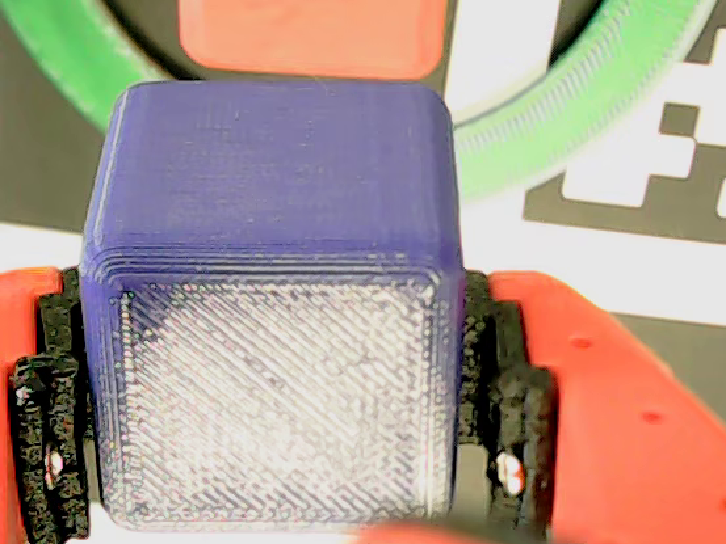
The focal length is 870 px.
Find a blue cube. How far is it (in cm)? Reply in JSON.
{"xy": [272, 269], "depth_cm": 10.3}
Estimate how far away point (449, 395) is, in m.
0.112
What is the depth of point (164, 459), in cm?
10.9
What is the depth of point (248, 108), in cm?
12.0
